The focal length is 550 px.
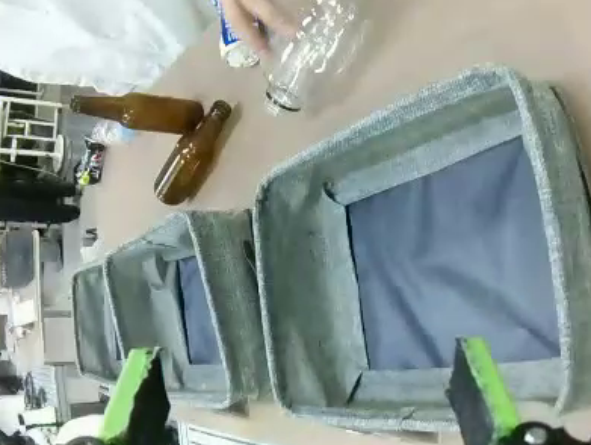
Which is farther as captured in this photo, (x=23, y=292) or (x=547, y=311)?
(x=23, y=292)

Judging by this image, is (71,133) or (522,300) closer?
(522,300)

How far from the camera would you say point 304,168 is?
1.575 ft

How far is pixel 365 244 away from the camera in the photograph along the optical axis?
50.5 centimetres

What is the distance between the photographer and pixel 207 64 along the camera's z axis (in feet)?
2.599

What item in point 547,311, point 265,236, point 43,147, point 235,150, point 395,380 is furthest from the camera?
point 43,147

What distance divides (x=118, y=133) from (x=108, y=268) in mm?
384

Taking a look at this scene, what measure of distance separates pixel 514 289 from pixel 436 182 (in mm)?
112

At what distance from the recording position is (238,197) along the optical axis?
70.5cm

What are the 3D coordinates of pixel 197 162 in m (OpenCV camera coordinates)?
(-0.137, -0.083, 0.748)

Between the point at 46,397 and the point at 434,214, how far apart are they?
239.9cm

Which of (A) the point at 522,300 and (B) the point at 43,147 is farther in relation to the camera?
(B) the point at 43,147

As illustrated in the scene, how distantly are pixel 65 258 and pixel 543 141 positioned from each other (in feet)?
16.902

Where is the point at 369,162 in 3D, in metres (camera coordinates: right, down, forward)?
(0.067, -0.053, 0.486)

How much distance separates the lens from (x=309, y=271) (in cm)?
53.0

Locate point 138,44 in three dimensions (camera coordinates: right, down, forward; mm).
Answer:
(-291, -326, 945)

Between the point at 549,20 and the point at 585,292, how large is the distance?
0.682 feet

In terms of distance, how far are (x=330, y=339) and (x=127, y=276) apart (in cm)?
40.2

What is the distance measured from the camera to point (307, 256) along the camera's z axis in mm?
533

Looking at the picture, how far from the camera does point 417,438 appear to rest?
0.450m

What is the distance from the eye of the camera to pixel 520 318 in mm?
373

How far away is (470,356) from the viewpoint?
0.126m

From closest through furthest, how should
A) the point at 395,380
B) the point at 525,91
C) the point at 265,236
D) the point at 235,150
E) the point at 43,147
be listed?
the point at 525,91 → the point at 395,380 → the point at 265,236 → the point at 235,150 → the point at 43,147
